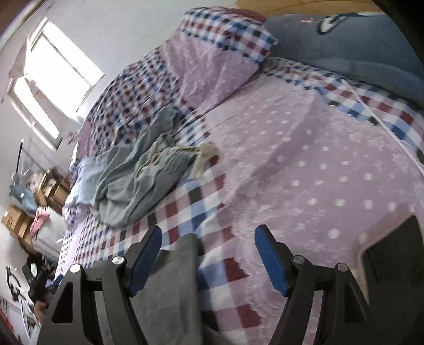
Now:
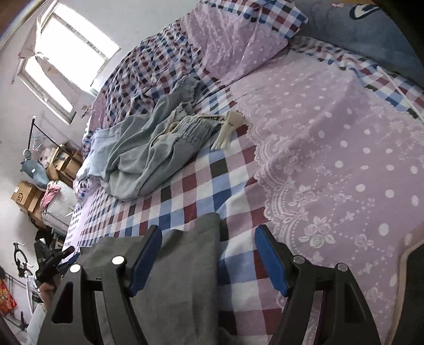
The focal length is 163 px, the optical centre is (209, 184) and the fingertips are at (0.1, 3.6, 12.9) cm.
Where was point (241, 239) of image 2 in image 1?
[215, 252]
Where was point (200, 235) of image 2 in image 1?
[182, 252]
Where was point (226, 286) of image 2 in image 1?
[203, 291]
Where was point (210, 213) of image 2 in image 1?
[189, 234]
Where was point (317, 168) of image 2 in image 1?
[275, 189]
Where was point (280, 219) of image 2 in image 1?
[244, 234]
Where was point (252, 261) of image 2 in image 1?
[224, 269]
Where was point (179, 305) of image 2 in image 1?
[169, 309]
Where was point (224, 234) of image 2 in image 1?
[200, 250]
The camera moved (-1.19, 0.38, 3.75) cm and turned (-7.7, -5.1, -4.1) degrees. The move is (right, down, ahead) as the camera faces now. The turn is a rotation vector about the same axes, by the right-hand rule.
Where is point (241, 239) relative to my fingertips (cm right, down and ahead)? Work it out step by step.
Same point in image 1: (215, 252)
Lens distortion: too large to triangulate
Depth by eye ≈ 13.2 cm
Right of the camera ≈ 2.8 cm
Down from the camera ≈ 4.7 cm
From the fingertips = (right, down, depth) − fingertips = (2.8, 4.7, 13.2) − (0.1, 3.6, 12.9) = (2.7, 1.1, 0.3) cm
If I closed now, would that point be between the fingertips? maybe
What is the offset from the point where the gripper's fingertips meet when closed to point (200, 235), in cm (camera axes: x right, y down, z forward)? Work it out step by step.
Same point in image 1: (182, 252)
Lens distortion: too large to triangulate
Depth by eye ≈ 16.2 cm
Right of the camera ≈ -0.9 cm
Down from the camera ≈ 5.3 cm
From the fingertips = (right, down, depth) − fingertips = (-0.9, 5.3, 16.2) − (0.1, 3.6, 12.9) = (-1.0, 1.7, 3.3) cm
If I closed now, would that point be between the fingertips? no
